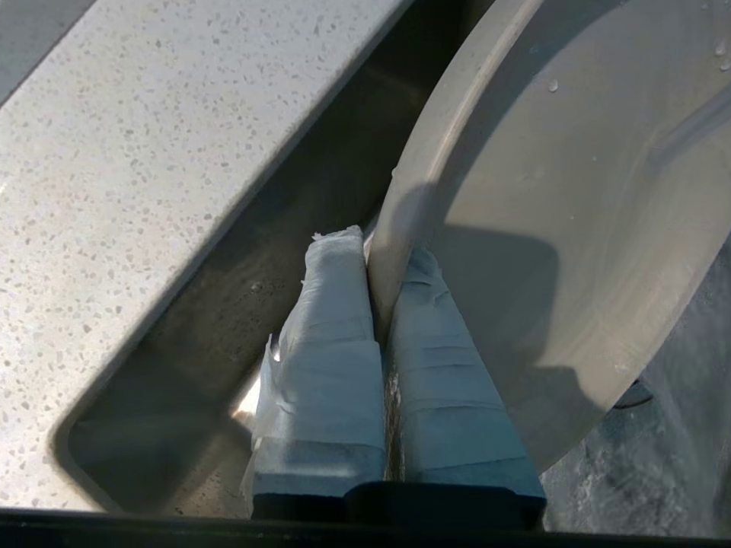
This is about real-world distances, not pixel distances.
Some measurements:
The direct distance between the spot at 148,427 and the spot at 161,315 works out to 108 mm.
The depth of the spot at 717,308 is 455 mm.
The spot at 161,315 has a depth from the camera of 255 mm.
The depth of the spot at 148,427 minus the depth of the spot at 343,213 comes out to -85 mm.
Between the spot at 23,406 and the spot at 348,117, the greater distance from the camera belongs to the spot at 348,117.
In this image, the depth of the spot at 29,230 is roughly 252 mm.
